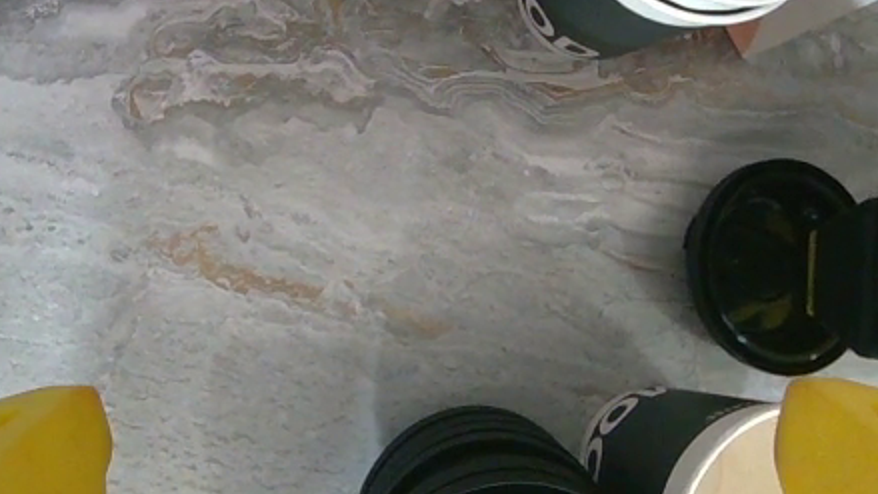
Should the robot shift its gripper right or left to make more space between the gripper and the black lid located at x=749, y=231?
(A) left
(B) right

A

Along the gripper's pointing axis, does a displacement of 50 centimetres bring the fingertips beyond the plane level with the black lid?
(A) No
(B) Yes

B

